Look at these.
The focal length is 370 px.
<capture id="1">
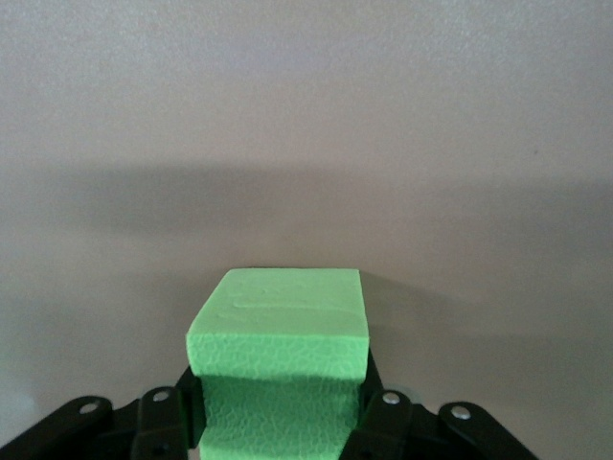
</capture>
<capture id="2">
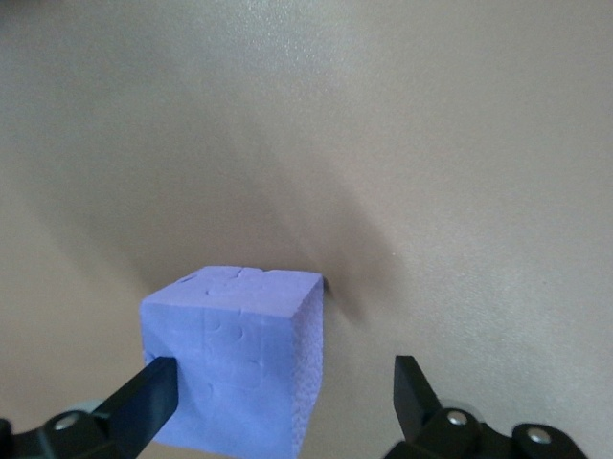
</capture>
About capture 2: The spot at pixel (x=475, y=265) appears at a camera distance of 0.179 meters.
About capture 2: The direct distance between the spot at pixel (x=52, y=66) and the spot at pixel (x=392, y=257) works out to 0.193 meters.
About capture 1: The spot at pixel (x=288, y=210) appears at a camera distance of 0.162 meters.
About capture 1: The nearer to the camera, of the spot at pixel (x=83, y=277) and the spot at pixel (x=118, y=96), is the spot at pixel (x=118, y=96).
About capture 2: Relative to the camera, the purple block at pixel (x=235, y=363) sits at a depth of 0.137 meters.
